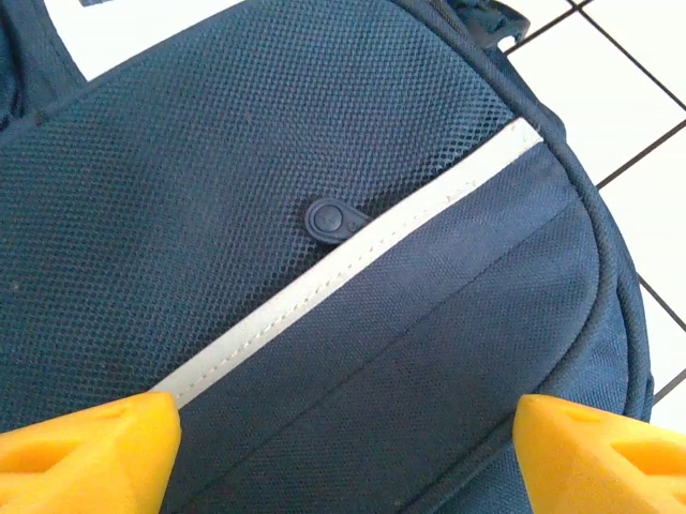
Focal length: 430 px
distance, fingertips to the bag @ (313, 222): 54 mm
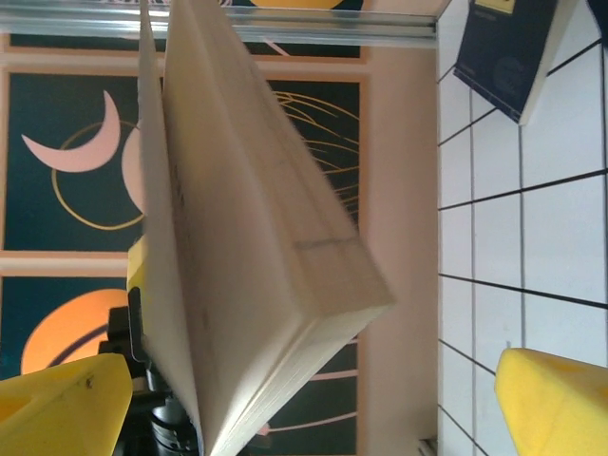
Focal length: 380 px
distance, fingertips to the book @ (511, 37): 424 mm
